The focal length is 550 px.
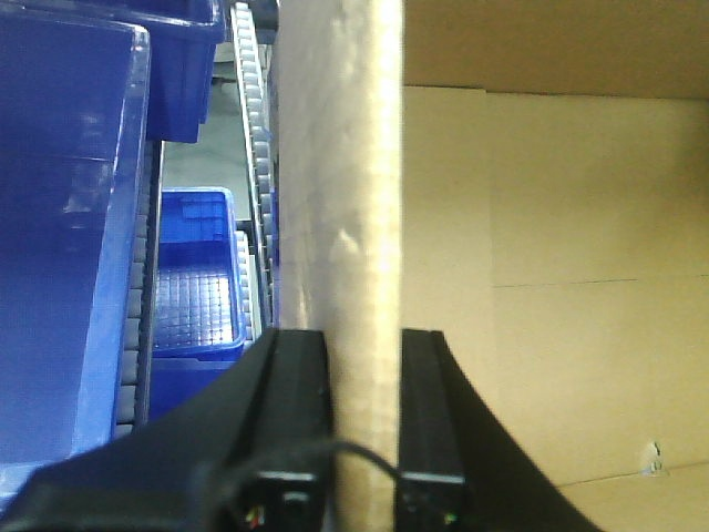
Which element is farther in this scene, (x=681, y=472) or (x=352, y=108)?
(x=681, y=472)

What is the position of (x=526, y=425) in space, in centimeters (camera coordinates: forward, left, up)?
(33.5, -11.2, -11.1)

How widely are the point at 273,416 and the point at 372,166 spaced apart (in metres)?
0.043

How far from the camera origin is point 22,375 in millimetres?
462

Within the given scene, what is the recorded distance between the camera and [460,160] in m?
0.351

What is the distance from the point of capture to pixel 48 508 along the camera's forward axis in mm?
56

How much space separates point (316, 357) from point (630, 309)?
324mm

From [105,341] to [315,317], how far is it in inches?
9.68

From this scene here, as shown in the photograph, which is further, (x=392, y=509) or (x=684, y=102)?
(x=684, y=102)

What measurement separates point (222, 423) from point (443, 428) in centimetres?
3.3

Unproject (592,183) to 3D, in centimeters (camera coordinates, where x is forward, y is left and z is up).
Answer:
(36.8, -16.7, 3.9)

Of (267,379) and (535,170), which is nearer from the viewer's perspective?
(267,379)

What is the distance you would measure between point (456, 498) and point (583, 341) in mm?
314

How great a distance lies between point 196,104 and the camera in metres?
0.610

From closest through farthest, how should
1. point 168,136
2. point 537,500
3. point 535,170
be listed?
1. point 537,500
2. point 535,170
3. point 168,136

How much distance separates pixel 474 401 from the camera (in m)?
0.093

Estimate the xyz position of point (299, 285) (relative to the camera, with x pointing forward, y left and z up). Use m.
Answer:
(0.147, 0.011, -0.012)

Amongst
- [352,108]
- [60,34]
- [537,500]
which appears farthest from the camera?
[60,34]

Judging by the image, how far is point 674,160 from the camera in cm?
39.1

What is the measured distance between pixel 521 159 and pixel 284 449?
31.8 centimetres

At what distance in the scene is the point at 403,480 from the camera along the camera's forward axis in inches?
2.91

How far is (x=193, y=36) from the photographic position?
54.0 cm

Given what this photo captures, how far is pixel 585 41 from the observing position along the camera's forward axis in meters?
0.308
